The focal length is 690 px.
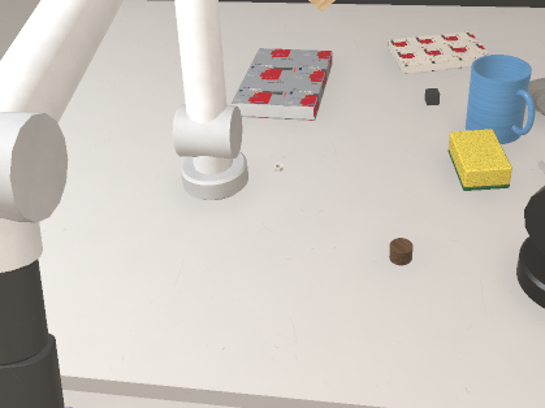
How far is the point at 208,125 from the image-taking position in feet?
3.154

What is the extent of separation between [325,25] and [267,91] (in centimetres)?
35.6

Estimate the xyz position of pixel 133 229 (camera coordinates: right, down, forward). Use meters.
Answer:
(-0.195, 0.035, 0.984)

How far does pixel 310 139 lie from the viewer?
3.703 feet

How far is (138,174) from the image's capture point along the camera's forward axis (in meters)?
1.087

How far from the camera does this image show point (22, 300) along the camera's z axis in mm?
507

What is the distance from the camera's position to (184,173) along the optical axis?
1022 millimetres

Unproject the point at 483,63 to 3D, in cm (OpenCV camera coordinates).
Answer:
(34.1, -22.8, 107.9)

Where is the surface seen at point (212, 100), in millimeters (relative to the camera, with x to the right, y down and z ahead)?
(-83, -143, 950)

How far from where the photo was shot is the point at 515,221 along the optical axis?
3.053 feet

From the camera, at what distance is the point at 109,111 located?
4.101 feet

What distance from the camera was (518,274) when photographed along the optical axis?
2.747 ft

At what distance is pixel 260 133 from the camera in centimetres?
115.5
